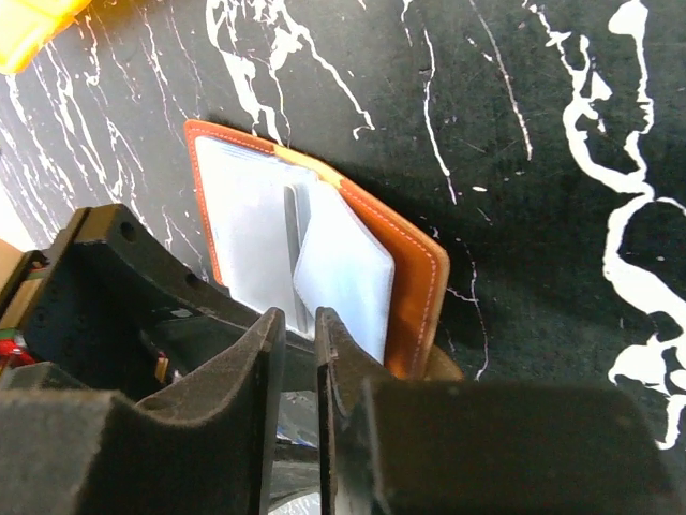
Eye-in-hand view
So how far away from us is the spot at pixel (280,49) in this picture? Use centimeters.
~17.5 centimeters
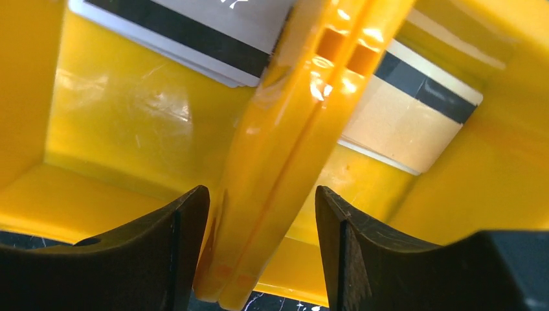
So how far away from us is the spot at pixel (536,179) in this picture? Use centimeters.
~14.4 centimeters
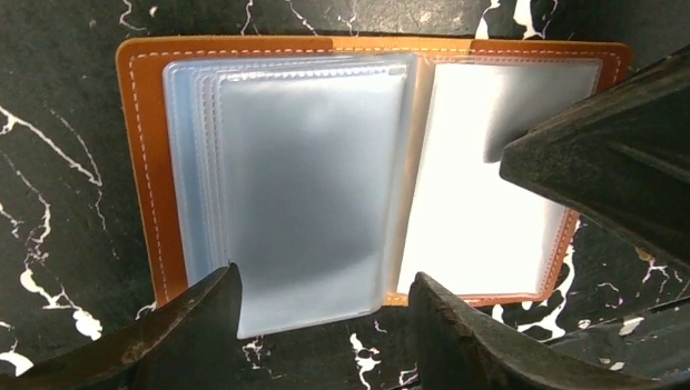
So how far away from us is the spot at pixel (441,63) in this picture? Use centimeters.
~14.8 centimeters
